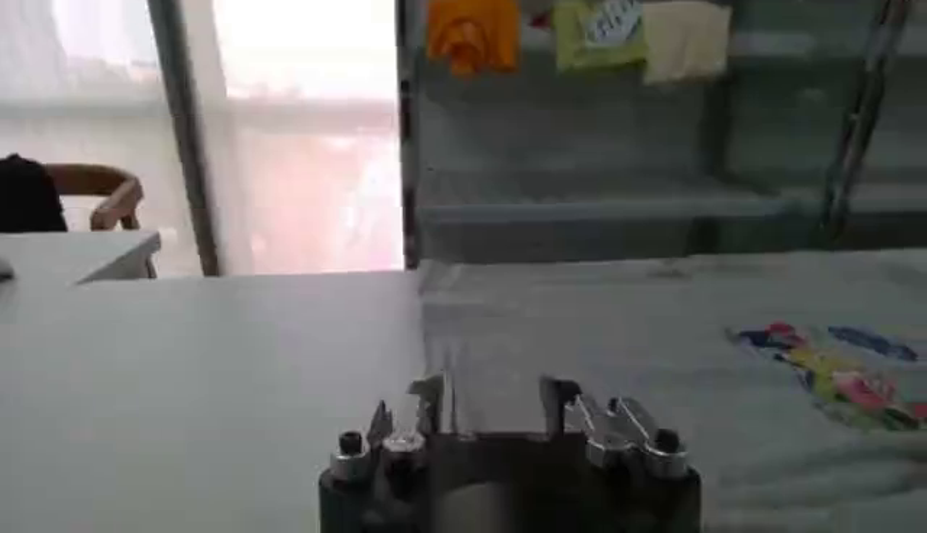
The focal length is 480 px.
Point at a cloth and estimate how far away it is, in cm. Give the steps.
Pixel: (471, 25)
Edge pixels: (428, 37), (519, 37)
Size in the image = 519 − 428 = 91 px
Real size ≈ 18.2 cm
Depth = focal length × real size ÷ size in the image = 480 × 18.2 ÷ 91 = 96.0 cm
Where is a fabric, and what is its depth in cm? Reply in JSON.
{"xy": [687, 25], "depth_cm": 99.5}
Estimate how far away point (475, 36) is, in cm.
93.4
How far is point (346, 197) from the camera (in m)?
1.604
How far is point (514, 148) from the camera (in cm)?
140.3
